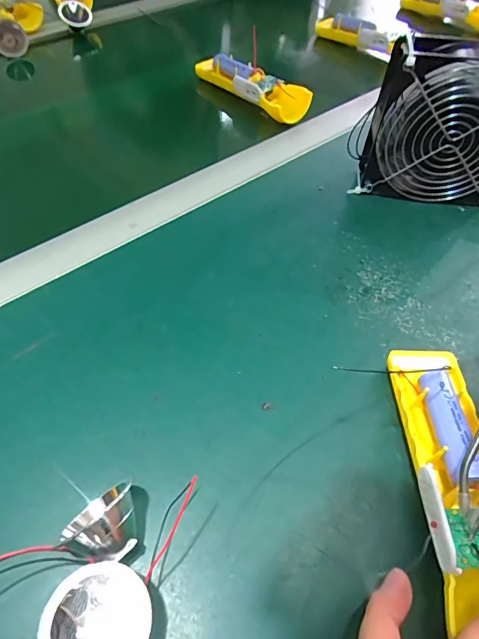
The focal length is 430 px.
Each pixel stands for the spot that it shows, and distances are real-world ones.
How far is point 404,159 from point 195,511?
1.056ft

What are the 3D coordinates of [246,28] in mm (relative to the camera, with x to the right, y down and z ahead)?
(14, -587, 866)

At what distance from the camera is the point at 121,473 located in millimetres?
245

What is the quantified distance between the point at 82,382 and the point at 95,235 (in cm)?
13.5

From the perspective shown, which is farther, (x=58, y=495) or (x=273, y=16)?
(x=273, y=16)

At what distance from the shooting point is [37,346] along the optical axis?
0.954ft

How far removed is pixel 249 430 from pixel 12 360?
16.2 cm

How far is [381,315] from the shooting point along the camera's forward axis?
32.0 cm

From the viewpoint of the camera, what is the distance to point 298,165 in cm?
43.0

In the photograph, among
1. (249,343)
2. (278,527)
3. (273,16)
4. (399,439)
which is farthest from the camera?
(273,16)

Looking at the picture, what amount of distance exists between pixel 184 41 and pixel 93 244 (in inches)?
27.10

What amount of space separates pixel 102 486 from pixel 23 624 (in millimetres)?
67

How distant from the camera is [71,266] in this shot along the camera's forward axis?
0.34 m

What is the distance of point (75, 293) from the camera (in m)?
0.32

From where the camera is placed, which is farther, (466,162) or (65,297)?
(466,162)

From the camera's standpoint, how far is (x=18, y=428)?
259 mm

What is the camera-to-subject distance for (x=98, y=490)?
9.44 inches

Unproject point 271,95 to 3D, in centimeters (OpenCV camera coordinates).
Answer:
(3.6, -25.5, 48.9)

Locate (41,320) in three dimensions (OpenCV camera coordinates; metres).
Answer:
(-0.139, 0.001, 0.302)

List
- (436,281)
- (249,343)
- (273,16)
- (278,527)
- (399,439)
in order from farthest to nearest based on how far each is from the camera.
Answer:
1. (273,16)
2. (436,281)
3. (249,343)
4. (399,439)
5. (278,527)

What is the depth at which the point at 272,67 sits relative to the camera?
96.1 cm

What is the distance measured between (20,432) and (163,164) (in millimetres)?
914

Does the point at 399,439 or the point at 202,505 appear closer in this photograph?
the point at 202,505
